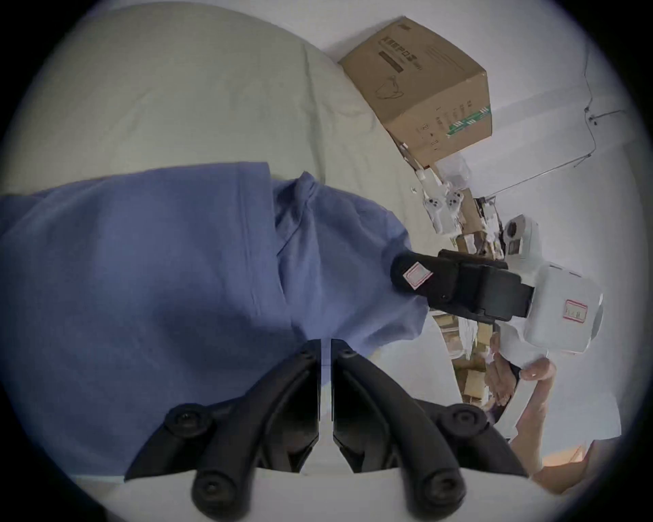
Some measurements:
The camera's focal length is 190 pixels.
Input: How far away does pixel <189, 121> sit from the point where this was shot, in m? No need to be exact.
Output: 0.11 m
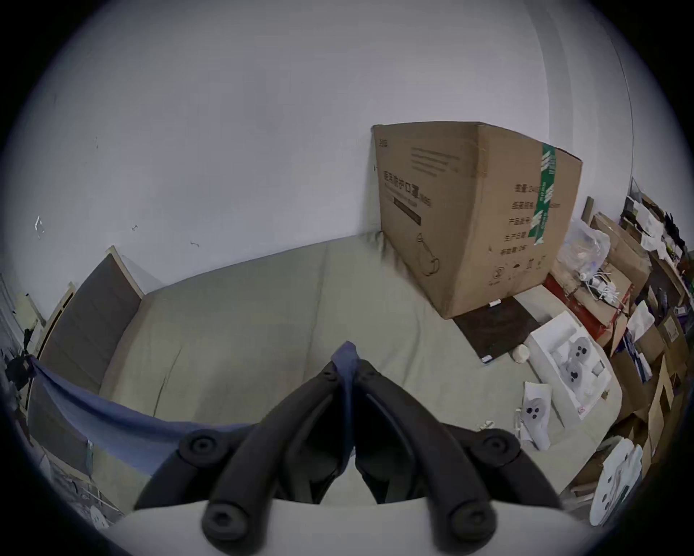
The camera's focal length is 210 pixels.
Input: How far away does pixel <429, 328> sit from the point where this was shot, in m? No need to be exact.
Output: 0.52 m
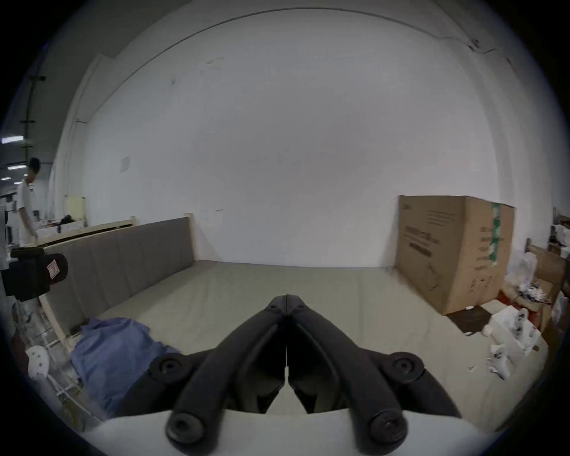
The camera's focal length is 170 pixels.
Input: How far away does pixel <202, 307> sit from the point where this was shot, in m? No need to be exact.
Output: 0.63 m
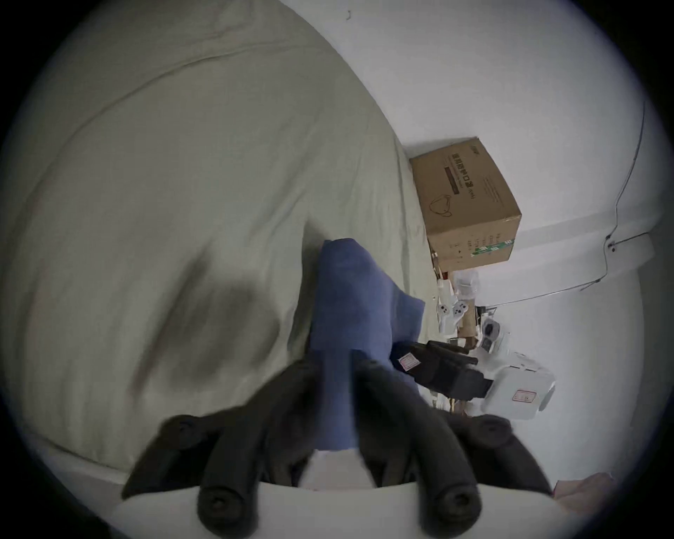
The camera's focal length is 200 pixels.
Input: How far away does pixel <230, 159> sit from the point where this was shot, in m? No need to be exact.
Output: 0.12 m
